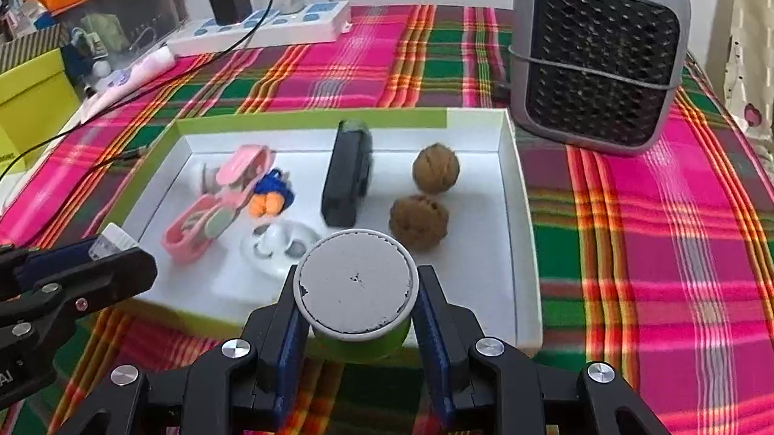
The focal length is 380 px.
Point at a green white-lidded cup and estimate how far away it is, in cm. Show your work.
Location: (354, 286)
Edges: (310, 323), (414, 261)
Size in the image = √((414 - 310)² + (323 - 261)²) = 121 px
Actual size ≈ 3.3 cm
Depth = focal length × actual size / size in the image = 380 × 3.3 / 121 = 10.4 cm
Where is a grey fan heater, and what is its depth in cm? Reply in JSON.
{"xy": [599, 21], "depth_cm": 16.6}
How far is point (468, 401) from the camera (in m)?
0.066
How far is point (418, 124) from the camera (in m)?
0.232
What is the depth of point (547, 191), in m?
0.211
